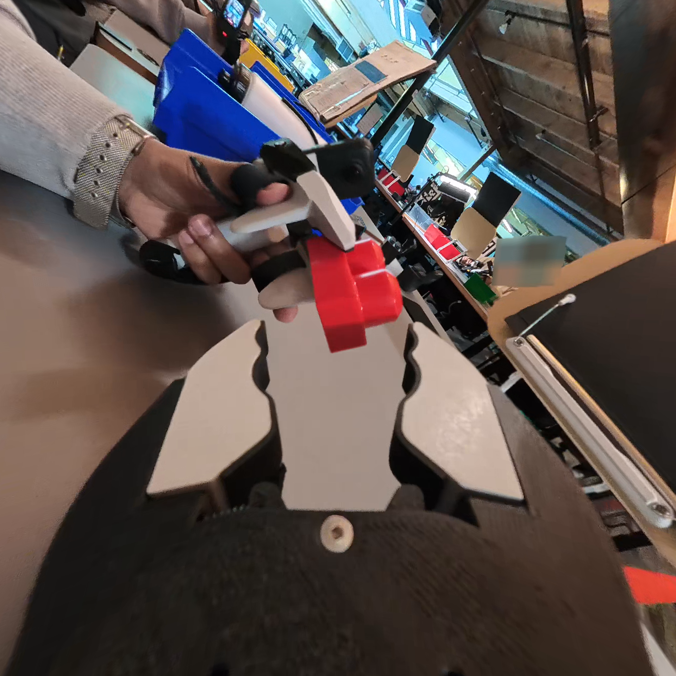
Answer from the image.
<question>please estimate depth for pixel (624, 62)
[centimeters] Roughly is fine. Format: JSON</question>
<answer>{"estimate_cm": 208}</answer>
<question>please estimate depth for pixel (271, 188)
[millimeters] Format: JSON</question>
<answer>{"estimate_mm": 166}</answer>
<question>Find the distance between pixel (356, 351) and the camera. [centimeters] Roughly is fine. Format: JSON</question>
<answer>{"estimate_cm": 37}</answer>
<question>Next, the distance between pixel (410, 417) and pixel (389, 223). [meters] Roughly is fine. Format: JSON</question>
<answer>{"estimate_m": 2.46}</answer>
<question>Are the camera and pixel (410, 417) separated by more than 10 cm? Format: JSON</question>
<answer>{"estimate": false}</answer>
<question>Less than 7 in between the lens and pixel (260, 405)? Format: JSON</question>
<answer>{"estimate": true}</answer>
